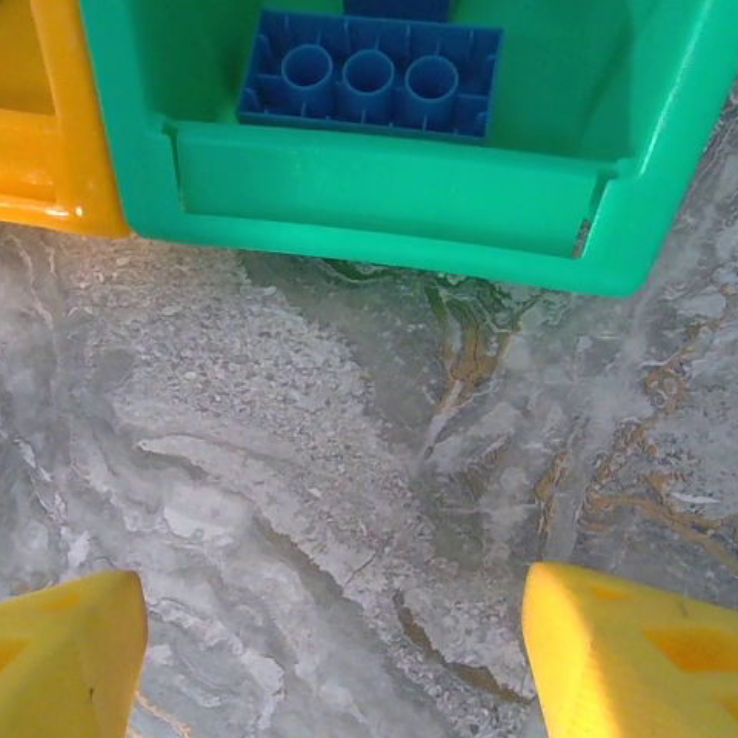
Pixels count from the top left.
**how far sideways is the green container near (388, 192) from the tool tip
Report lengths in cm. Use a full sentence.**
The side-to-side move that centers the gripper on the green container near (388, 192) is 1.2 cm right.

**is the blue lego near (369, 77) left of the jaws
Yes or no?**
No

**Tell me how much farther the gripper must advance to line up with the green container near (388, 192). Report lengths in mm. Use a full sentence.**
The approach depth from the fingertips to the green container near (388, 192) is about 65 mm.

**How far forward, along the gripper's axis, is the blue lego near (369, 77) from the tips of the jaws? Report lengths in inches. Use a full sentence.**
The remaining forward travel before the fingers are even with the blue lego near (369, 77) is 4.1 in.

